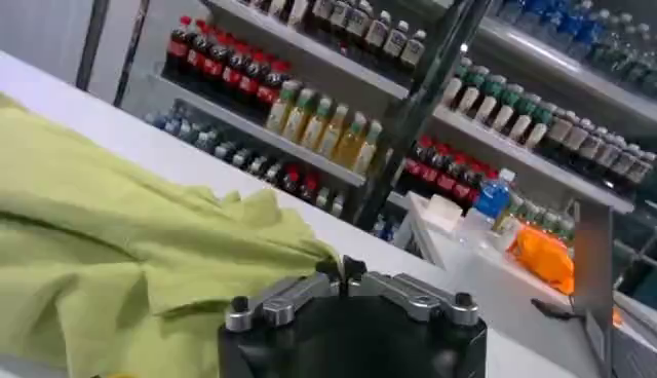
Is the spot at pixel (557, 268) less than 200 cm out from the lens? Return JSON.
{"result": true}
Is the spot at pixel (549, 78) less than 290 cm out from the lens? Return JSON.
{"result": true}
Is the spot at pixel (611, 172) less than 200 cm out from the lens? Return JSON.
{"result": true}
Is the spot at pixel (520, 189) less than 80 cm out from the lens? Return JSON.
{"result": false}
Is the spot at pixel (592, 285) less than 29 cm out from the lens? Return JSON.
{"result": false}
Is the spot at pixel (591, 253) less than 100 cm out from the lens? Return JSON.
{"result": true}
